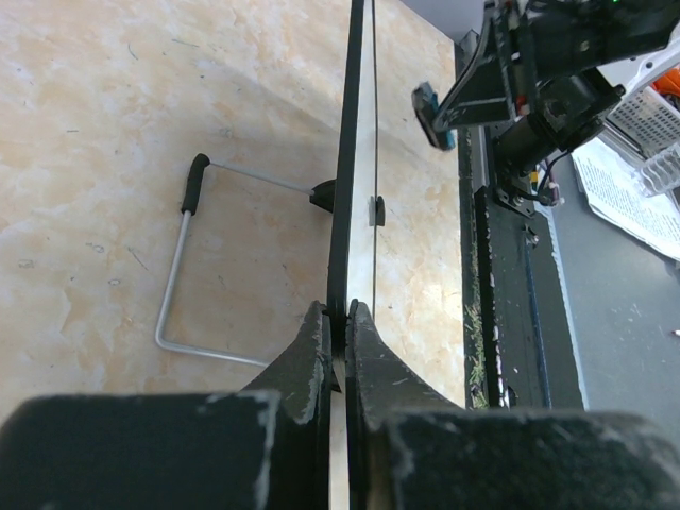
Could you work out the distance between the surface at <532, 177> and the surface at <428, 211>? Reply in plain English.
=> Looks like 0.233 m.
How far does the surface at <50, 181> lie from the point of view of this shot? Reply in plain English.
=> About 0.286 m.
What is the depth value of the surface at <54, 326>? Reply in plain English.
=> 0.250 m.
